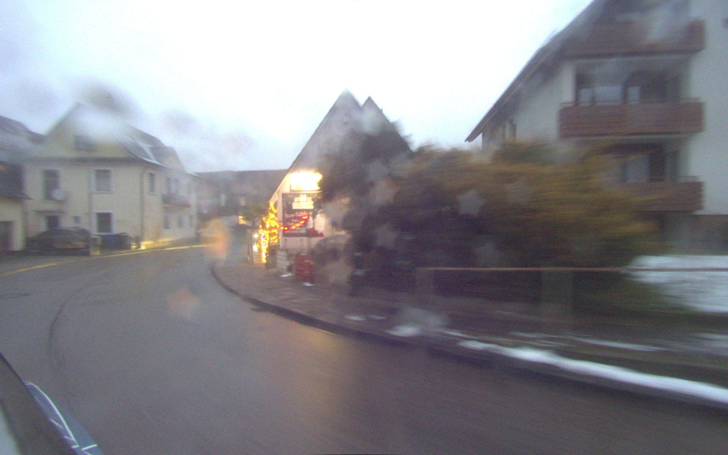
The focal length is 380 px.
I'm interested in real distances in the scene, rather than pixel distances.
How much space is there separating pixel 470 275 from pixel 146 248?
2947 cm

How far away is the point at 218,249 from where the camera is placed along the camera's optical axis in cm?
3070

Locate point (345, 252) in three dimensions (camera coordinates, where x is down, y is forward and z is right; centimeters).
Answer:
(75, 1099, -36)

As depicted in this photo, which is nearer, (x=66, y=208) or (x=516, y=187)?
(x=516, y=187)

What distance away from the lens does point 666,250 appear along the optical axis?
5.22m

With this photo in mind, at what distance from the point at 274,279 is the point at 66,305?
5193 millimetres

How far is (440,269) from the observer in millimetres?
7202

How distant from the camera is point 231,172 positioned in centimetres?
6065

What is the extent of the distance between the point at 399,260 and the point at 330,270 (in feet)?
10.0

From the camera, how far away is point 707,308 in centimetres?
480

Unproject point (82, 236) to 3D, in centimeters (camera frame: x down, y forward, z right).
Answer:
(69, 2674, -1950)

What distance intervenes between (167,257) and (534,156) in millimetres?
21499

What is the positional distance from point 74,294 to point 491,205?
996cm

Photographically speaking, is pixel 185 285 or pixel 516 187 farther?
pixel 185 285

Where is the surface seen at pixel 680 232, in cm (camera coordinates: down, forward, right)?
(9, 500, 426)

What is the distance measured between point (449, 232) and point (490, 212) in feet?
3.23

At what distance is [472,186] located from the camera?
243 inches

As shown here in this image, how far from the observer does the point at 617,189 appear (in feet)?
17.8

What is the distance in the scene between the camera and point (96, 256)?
21.7 meters

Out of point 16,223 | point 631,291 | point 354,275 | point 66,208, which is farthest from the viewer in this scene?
point 66,208

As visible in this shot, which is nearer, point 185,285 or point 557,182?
point 557,182

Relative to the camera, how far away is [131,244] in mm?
29362

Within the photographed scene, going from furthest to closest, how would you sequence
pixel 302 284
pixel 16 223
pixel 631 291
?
pixel 16 223 > pixel 302 284 > pixel 631 291
